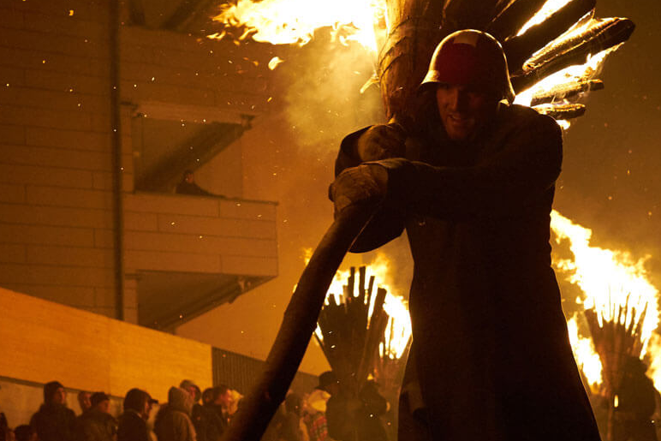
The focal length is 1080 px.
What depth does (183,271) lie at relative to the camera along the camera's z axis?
25795mm

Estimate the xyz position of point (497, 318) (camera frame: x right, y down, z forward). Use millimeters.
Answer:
(547, 323, 3501)

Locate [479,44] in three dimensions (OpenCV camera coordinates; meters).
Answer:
(0.52, -0.61, 3.77)

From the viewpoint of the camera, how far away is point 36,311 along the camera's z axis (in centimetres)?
1921

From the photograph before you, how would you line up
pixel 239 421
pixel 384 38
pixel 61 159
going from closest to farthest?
1. pixel 239 421
2. pixel 384 38
3. pixel 61 159

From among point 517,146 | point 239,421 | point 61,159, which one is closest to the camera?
point 239,421

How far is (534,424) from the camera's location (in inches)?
134

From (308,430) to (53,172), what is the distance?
875 cm

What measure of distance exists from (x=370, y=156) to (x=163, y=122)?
2330 cm

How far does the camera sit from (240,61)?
86.1 feet

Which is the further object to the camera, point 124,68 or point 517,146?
point 124,68

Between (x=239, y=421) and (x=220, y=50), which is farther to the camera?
(x=220, y=50)

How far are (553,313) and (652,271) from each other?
4546cm

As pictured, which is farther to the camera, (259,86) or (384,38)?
(259,86)

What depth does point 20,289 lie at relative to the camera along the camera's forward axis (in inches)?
909

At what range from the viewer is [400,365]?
22.4m

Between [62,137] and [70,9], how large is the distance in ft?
9.43

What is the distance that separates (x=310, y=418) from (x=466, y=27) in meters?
15.4

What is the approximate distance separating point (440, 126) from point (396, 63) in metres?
0.58

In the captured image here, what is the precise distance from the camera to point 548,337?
11.7 feet

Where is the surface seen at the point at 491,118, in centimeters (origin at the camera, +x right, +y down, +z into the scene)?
(57, -36, 377)

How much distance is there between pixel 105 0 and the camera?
24782 millimetres

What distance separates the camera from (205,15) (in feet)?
91.9
